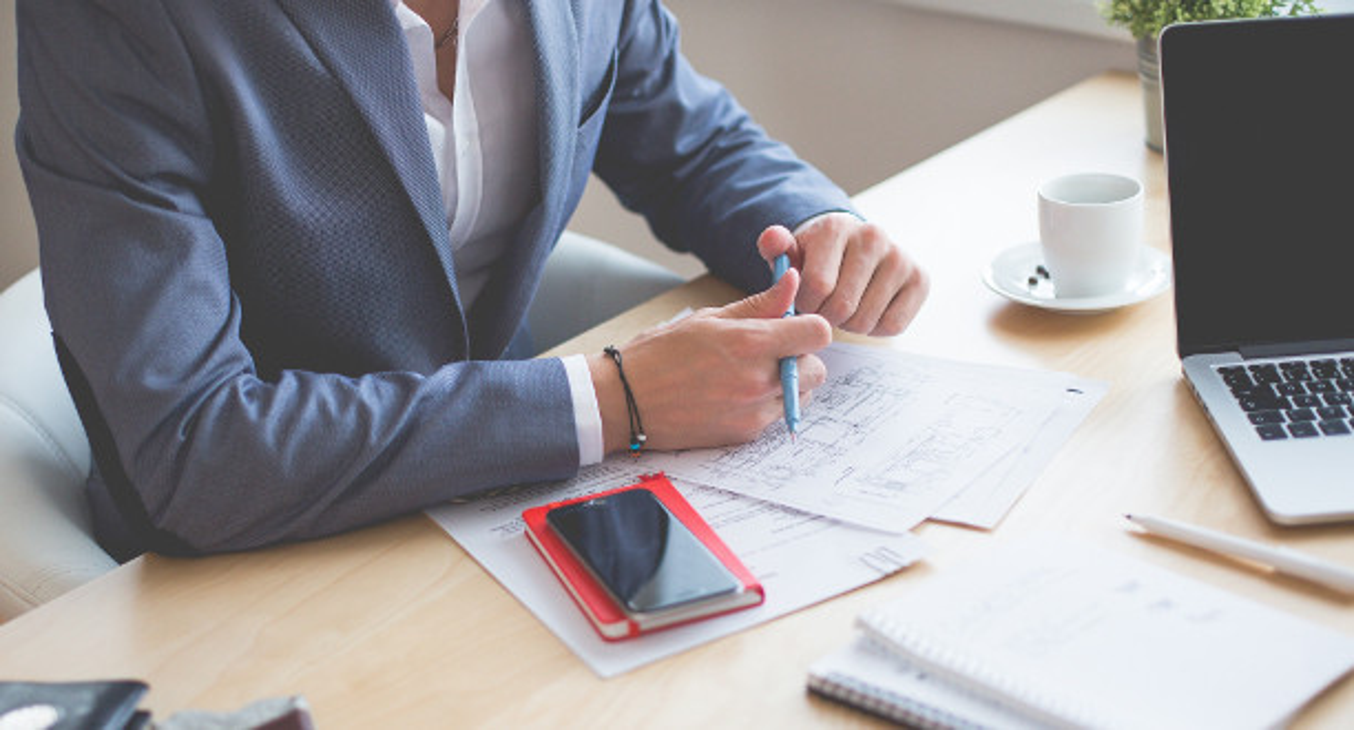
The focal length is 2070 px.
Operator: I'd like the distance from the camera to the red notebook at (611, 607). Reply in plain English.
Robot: Along the camera's viewing axis, the red notebook at (611, 607) is 4.0 ft out.
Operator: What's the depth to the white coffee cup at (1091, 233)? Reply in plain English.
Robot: The photo places the white coffee cup at (1091, 233) at a depth of 5.0 ft.
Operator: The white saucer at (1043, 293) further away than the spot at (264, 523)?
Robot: yes
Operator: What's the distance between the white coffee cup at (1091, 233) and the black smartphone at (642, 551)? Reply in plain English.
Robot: Going straight from the white coffee cup at (1091, 233) to the black smartphone at (642, 551) covers 1.6 ft.
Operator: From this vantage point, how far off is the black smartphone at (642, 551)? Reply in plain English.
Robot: In this image, the depth of the black smartphone at (642, 551) is roughly 4.1 ft.
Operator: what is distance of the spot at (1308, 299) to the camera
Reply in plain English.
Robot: Seen from the camera, the spot at (1308, 299) lies at a depth of 4.6 ft.
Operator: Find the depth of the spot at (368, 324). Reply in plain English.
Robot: Measured from the camera, the spot at (368, 324) is 5.0 ft away.
